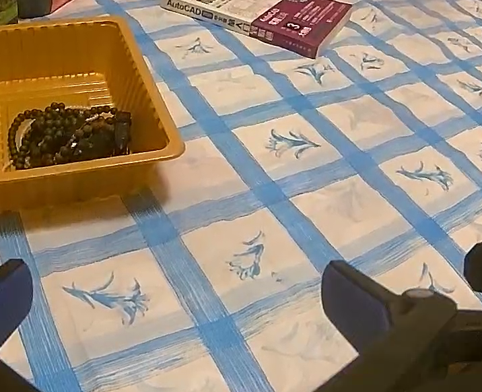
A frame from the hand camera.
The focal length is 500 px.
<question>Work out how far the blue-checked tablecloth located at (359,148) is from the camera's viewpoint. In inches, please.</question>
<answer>About 21.3 inches.</answer>
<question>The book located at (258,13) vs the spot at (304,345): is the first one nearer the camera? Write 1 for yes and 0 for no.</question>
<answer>0</answer>
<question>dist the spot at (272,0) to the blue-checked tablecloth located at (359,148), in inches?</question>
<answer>Somewhere around 13.9 inches.</answer>
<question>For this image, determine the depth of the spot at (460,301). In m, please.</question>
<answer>0.402 meters, roughly.</answer>
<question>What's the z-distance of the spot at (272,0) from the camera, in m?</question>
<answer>Roughly 0.764 meters from the viewpoint.</answer>
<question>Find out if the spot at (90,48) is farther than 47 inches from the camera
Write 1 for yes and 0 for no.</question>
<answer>0</answer>
